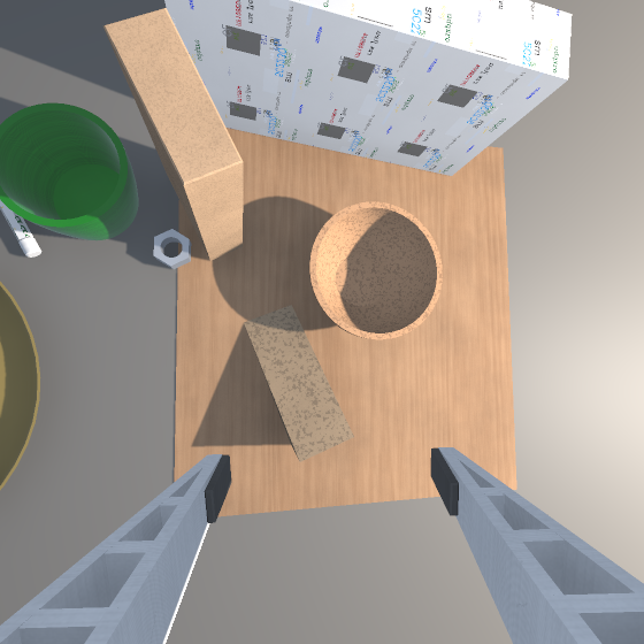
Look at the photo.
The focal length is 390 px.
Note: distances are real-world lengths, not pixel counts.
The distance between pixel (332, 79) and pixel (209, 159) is 136 millimetres.
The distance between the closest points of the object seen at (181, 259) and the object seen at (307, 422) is 66 millimetres.
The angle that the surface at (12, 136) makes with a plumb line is 3 deg.
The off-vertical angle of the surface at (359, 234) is 38 deg.
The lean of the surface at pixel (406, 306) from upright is 30 deg.
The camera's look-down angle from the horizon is 78 deg.
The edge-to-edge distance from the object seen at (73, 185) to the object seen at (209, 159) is 19 millimetres.
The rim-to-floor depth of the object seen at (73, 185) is 59 millimetres.
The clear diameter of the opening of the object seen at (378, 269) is 98 millimetres.
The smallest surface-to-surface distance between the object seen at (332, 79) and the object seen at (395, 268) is 60 millimetres.
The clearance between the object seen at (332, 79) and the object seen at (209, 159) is 35 millimetres.
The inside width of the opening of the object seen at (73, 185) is 72 millimetres.
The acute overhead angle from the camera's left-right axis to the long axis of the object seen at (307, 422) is 68 deg.
